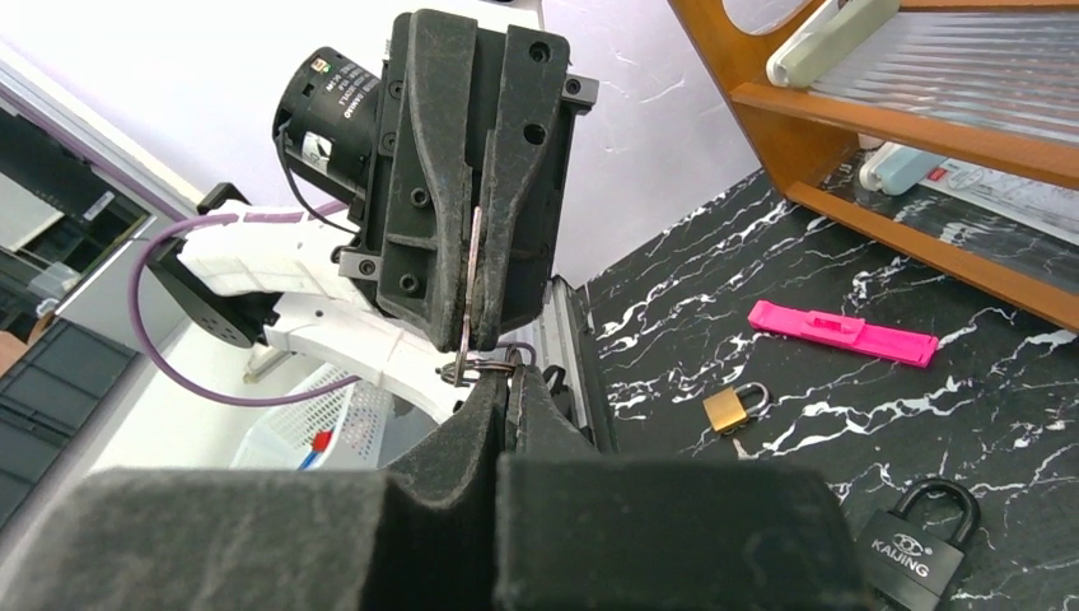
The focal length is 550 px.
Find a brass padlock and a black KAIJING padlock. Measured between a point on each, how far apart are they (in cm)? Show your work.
Brass padlock: at (728, 414), depth ≈ 49.2 cm
Black KAIJING padlock: at (911, 560), depth ≈ 32.8 cm
Difference across the image ≈ 8.0 cm
Depth difference = 49.2 - 32.8 = 16.4 cm
Total distance = sqrt(difference across the image^2 + depth difference^2) = sqrt(8.0^2 + 16.4^2) = 18.2 cm
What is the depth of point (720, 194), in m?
0.72
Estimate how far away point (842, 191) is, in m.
0.58
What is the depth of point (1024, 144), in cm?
29.9
